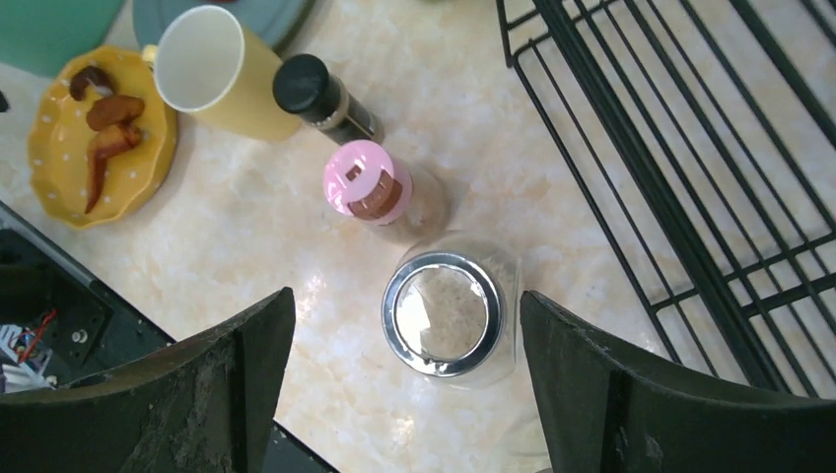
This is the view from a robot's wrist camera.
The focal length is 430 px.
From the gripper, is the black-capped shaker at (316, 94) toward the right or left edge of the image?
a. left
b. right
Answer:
a
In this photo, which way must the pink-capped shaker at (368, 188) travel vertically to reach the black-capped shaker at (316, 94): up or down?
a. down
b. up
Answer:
b
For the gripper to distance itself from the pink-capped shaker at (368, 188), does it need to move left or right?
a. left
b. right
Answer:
b
